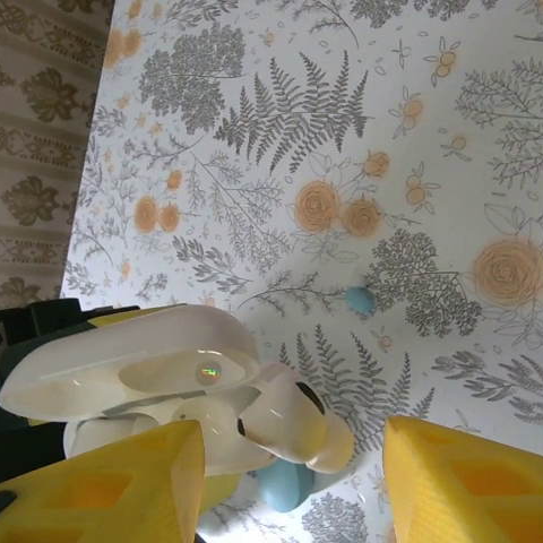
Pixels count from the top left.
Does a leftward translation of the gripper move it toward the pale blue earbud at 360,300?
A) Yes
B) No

B)

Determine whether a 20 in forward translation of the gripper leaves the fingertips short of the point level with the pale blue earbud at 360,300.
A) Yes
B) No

B)

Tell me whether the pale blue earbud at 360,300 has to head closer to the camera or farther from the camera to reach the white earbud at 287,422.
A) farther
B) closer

B)

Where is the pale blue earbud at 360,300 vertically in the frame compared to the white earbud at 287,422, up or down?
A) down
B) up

B)

